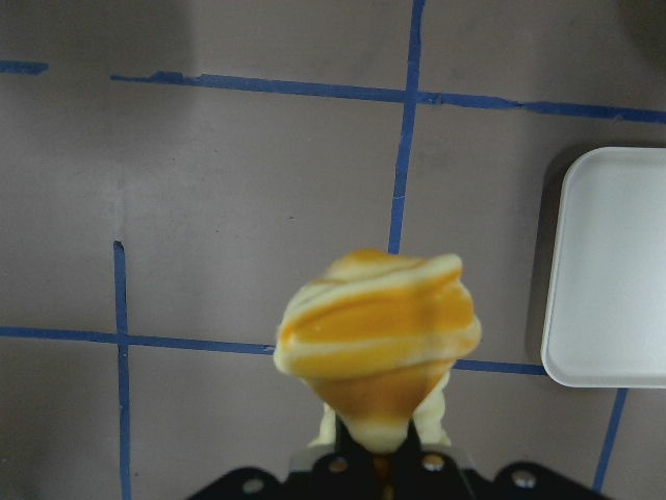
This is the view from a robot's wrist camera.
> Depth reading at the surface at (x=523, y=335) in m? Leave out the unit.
0.456
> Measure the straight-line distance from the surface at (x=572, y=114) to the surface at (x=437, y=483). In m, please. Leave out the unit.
0.386
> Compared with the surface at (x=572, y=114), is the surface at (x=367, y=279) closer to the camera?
yes
